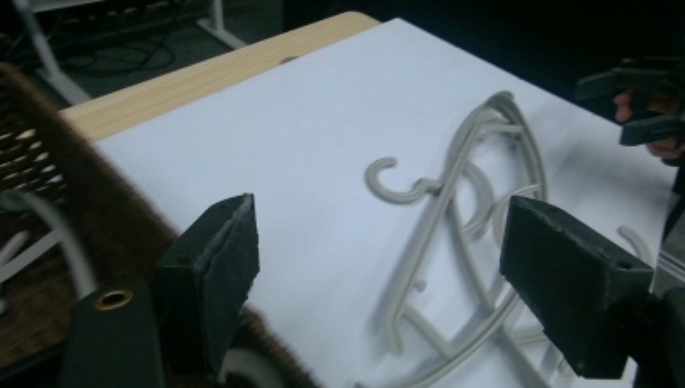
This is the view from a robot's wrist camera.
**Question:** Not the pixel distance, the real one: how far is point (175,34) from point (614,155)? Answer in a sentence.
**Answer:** distance from point (175,34) to point (614,155) is roughly 194.1 cm

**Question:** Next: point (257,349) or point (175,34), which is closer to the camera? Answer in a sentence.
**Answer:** For point (257,349) versus point (175,34), closer to the camera is point (257,349).

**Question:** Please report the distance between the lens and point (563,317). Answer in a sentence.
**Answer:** Point (563,317) lies at roughly 7.8 cm from the camera.

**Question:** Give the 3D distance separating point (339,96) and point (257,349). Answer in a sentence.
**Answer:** As the crow flies, point (339,96) to point (257,349) is 38.7 cm.

